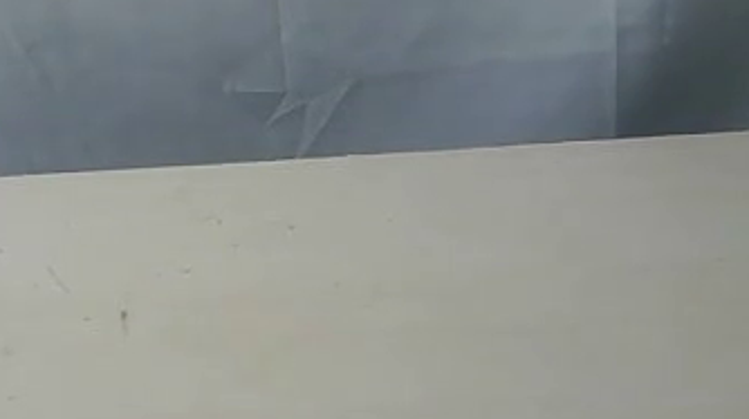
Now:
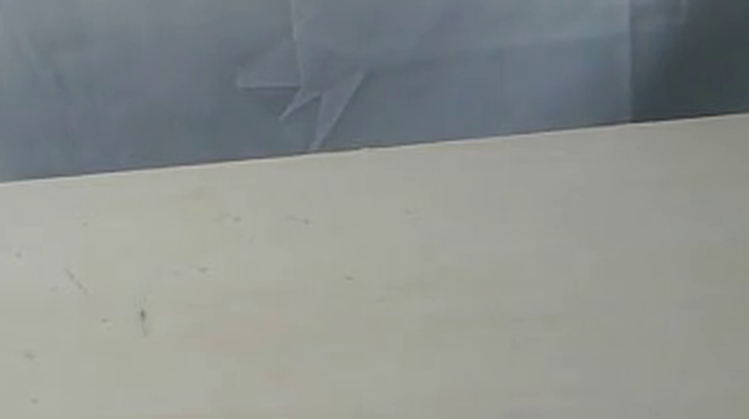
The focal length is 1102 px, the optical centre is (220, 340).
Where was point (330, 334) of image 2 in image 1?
[314, 339]
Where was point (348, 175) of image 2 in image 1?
[334, 182]
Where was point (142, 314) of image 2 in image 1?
[125, 314]
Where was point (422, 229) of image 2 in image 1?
[407, 237]
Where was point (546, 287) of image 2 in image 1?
[530, 298]
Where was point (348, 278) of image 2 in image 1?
[333, 284]
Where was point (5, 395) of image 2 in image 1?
out of view
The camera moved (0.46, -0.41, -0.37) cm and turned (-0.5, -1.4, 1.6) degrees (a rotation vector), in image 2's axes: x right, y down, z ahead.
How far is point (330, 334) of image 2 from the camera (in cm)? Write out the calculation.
In image 1: (314, 339)
Lens distortion: small
Without the rotation = (314, 339) rotated by (0.5, 1.4, -1.6) degrees = (341, 326)
Parallax in x = 341 - 330 = 11 px
Pixels from centre = 341 - 220 = 121 px
Depth = (focal length × move right - pixels from centre × move ahead) / parallax = (1102 × 0.46 - 121 × (-0.37)) / 11 = (506.92 - (-44.77)) / 11 = 551.69 / 11 = 50.2 cm
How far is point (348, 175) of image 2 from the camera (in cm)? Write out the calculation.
In image 1: (334, 182)
Lens distortion: small
Without the rotation = (334, 182) rotated by (0.5, 1.4, -1.6) degrees = (357, 168)
Parallax in x = 357 - 348 = 9 px, too small to triangulate
Depth by eye ≈ 65.5 cm
